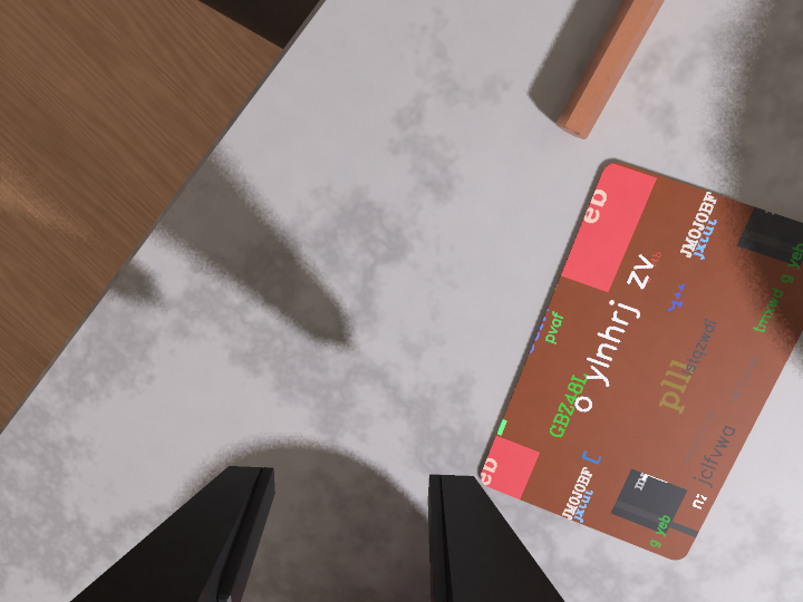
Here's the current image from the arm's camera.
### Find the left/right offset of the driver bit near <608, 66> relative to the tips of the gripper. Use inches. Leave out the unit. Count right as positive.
2.1

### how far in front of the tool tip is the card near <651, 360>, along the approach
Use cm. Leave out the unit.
2.1

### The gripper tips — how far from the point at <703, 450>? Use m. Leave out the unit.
0.084

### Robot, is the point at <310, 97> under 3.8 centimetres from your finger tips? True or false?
False.

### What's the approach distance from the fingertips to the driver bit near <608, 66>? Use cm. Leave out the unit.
3.0

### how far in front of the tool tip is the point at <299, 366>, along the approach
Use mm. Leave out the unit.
34

